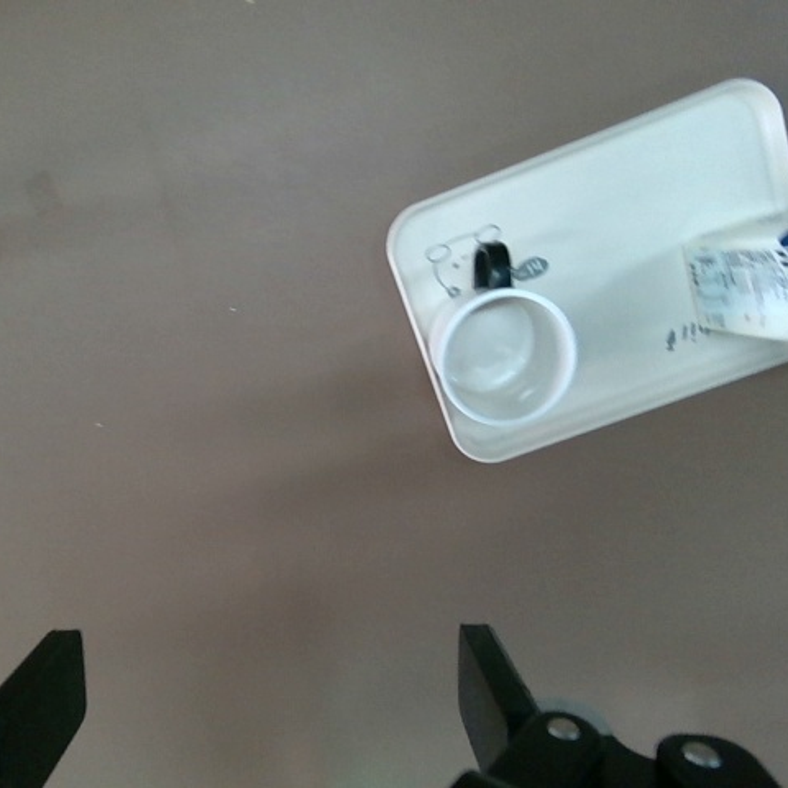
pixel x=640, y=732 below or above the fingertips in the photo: below
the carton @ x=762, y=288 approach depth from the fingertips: 0.282 metres
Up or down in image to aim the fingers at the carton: up
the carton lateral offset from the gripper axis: 0.318 metres to the right
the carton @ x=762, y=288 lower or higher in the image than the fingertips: higher
